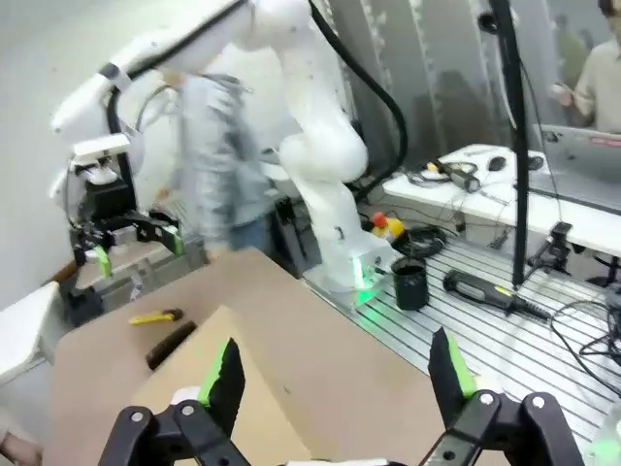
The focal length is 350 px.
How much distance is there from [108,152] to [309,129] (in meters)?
0.42

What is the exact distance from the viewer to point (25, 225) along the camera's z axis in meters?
2.34

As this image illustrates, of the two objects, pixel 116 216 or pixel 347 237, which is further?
pixel 347 237

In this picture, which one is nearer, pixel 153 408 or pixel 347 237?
pixel 153 408

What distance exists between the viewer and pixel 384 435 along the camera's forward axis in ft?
1.17

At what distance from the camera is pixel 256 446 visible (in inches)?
10.49

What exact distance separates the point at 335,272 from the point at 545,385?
1.783ft

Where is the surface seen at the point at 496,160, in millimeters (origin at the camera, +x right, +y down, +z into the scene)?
(636, -270, 1081)

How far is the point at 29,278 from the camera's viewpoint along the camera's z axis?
2176mm

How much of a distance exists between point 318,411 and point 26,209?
315.7 cm

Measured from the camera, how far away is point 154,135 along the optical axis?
9.264ft

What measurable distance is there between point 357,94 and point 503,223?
329.0 cm

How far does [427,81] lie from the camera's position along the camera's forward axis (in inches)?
112.03

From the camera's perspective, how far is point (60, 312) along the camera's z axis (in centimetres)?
224.1

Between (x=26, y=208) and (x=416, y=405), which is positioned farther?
(x=26, y=208)

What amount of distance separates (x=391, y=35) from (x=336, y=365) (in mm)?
3273

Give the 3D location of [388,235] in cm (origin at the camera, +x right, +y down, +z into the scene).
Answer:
(21.3, -1.0, 96.2)

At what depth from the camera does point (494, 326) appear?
633 millimetres

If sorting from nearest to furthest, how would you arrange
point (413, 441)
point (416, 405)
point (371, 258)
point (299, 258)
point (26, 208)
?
1. point (413, 441)
2. point (416, 405)
3. point (371, 258)
4. point (299, 258)
5. point (26, 208)

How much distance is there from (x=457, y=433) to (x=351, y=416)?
0.36 m

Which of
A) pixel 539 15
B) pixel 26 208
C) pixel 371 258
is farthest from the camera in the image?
pixel 26 208

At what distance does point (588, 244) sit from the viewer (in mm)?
616

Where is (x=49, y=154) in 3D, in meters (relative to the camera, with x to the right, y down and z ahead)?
(-2.234, -0.718, 2.358)
